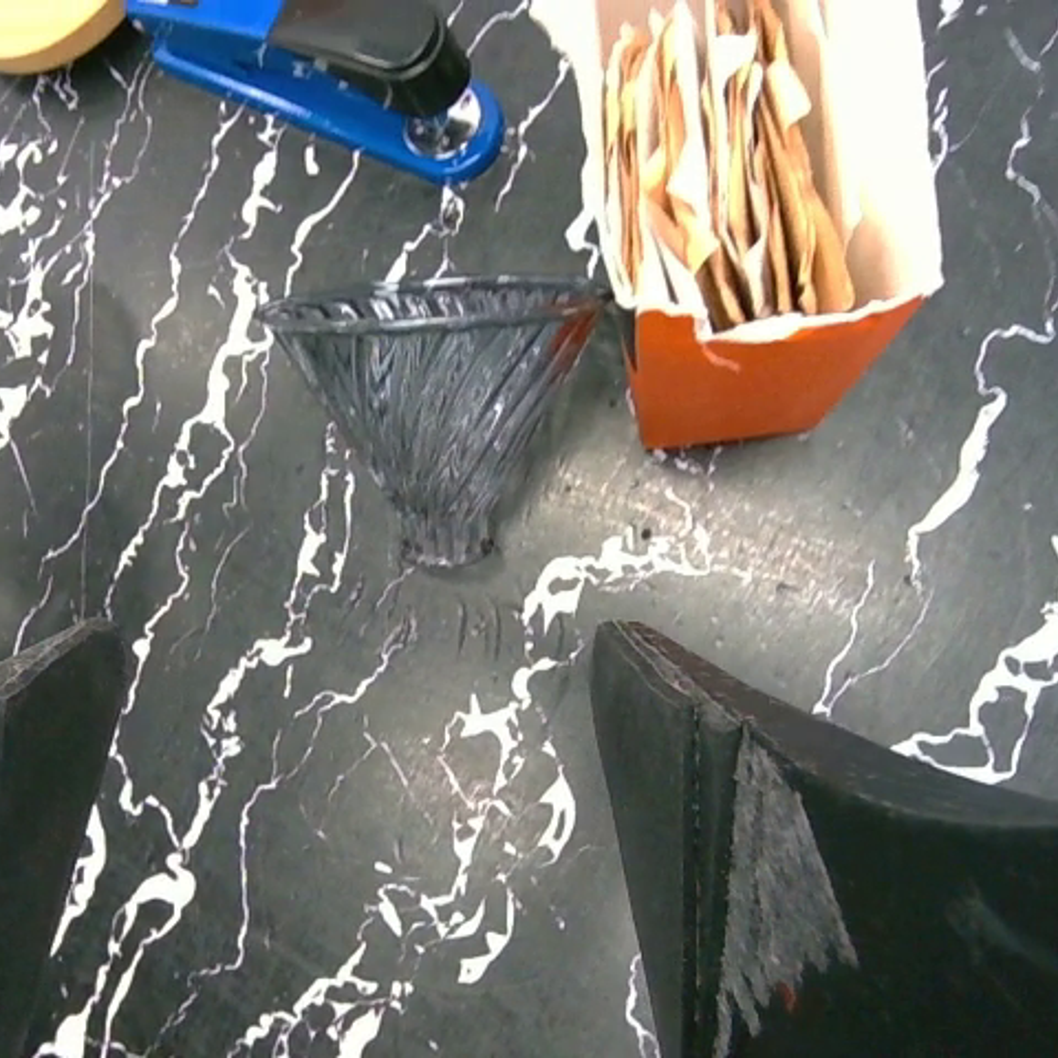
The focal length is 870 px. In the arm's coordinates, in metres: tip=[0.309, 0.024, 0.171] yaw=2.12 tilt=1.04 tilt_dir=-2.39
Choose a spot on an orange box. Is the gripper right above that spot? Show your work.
Orange box: at (765, 375)
Spot straight below the gripper: (509, 640)
Gap right in the picture ≈ 0.075 m
Gap up in the picture ≈ 0.059 m
Picture right, in the arm's axes = (cos(yaw), sin(yaw)) = (cos(2.12), sin(2.12)) = (-0.522, 0.853)
Picture up, in the arm's axes = (-sin(yaw), cos(yaw)) = (-0.853, -0.522)
Move = gap right × picture right + gap up × picture up = 0.075 × (-0.522, 0.853) + 0.059 × (-0.853, -0.522) = (-0.089, 0.033) m
New position = tip + move = (0.309, 0.024) + (-0.089, 0.033) = (0.220, 0.057) m
Distance to move = √((-0.089)² + 0.033²) = 0.095 m
Lined up (within 0.02 m)? 0.095 ≥ 0.02, so no
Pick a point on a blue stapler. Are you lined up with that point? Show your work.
Blue stapler: at (369, 76)
Spot straight below the gripper: (509, 640)
Gap right in the picture ≈ -0.031 m
Gap up in the picture ≈ 0.175 m
Picture right, in the arm's axes = (cos(yaw), sin(yaw)) = (cos(2.12), sin(2.12)) = (-0.522, 0.853)
Picture up, in the arm's axes = (-sin(yaw), cos(yaw)) = (-0.853, -0.522)
Move = gap right × picture right + gap up × picture up = -0.031 × (-0.522, 0.853) + 0.175 × (-0.853, -0.522) = (-0.133, -0.118) m
New position = tip + move = (0.309, 0.024) + (-0.133, -0.118) = (0.176, -0.094) m
Distance to move = √((-0.133)² + (-0.118)²) = 0.178 m
Lined up (within 0.02 m)? 0.178 ≥ 0.02, so no
